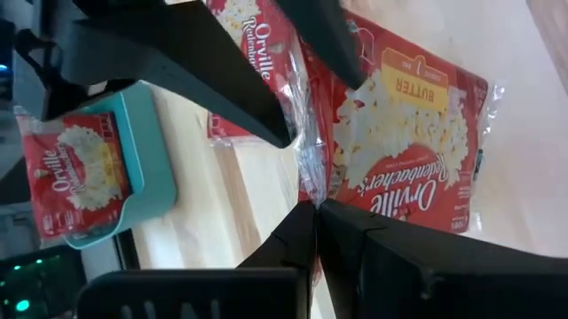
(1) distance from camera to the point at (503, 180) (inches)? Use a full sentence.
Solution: Along the camera's viewing axis, the point at (503, 180) is 7.5 inches out.
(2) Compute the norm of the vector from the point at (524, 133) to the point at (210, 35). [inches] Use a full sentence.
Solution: A straight line from the point at (524, 133) to the point at (210, 35) would be 7.9 inches long.
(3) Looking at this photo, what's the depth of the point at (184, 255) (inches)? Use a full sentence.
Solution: The range from the camera to the point at (184, 255) is 14.1 inches.
